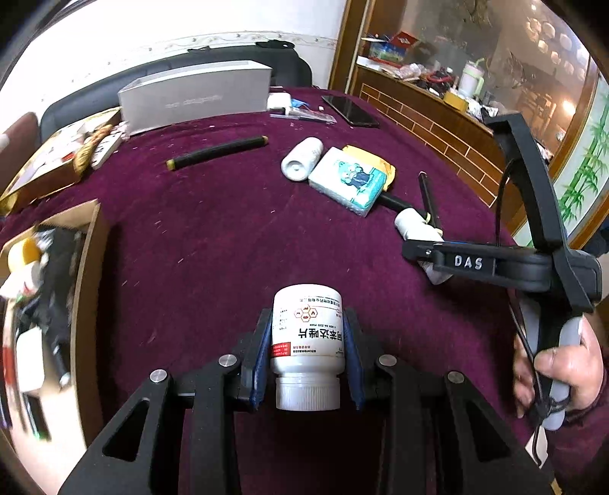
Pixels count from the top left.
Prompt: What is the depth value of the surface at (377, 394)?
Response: 6.6 centimetres

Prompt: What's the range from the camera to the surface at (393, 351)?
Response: 16.1 centimetres

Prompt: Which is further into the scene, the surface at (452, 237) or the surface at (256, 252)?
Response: The surface at (452, 237)

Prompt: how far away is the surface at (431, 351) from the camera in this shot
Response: 16.4 centimetres

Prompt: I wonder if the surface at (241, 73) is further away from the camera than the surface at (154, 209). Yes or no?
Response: Yes

